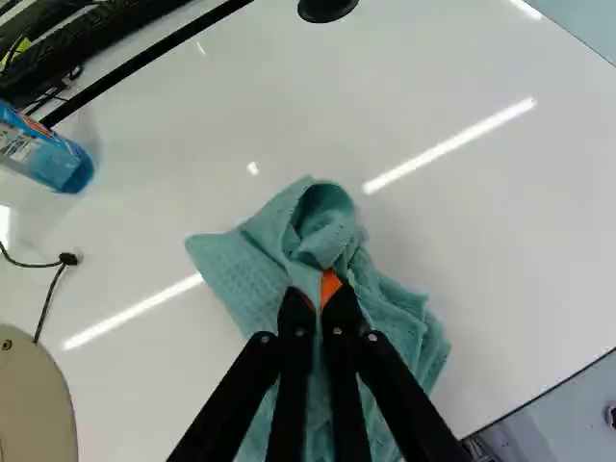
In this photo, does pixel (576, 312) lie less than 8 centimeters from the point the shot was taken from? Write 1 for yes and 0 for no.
0
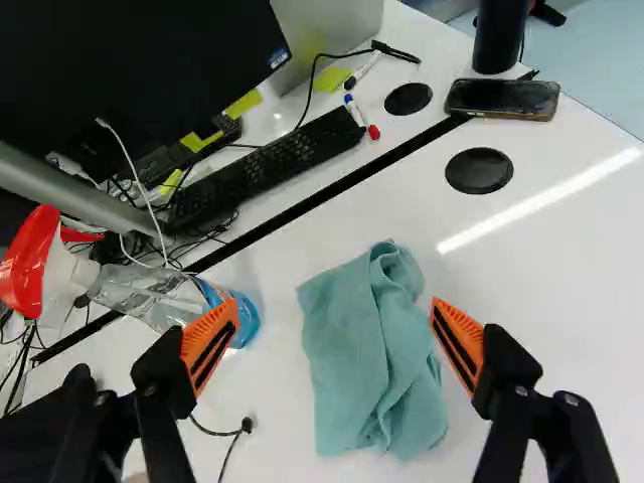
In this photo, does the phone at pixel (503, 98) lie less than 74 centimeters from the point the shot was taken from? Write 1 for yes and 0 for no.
1
